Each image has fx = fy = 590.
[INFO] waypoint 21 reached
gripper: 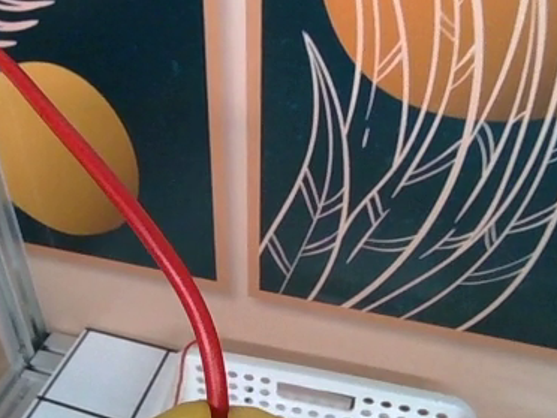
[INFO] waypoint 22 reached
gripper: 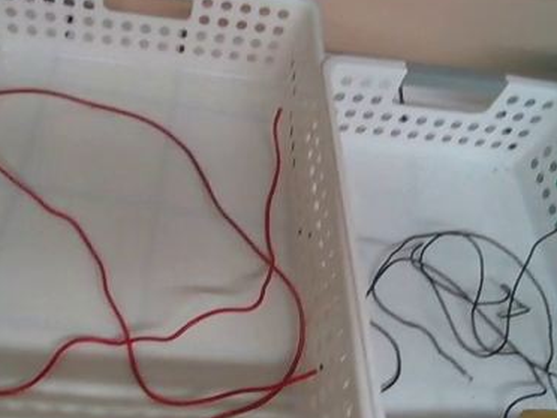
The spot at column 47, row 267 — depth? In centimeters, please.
37.0 centimetres, roughly.
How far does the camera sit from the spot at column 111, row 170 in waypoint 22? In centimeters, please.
Depth: 42.3 centimetres.
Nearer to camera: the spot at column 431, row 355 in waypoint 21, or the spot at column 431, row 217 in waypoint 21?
the spot at column 431, row 217 in waypoint 21
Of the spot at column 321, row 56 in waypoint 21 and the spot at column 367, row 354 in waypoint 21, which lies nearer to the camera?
Looks like the spot at column 321, row 56 in waypoint 21.
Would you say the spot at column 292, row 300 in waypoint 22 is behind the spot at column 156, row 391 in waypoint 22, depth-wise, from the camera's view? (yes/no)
Yes.
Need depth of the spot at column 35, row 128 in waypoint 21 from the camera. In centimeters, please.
I'd estimate 50.6 centimetres.
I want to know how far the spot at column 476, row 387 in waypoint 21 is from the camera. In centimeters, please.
About 55.1 centimetres from the camera.
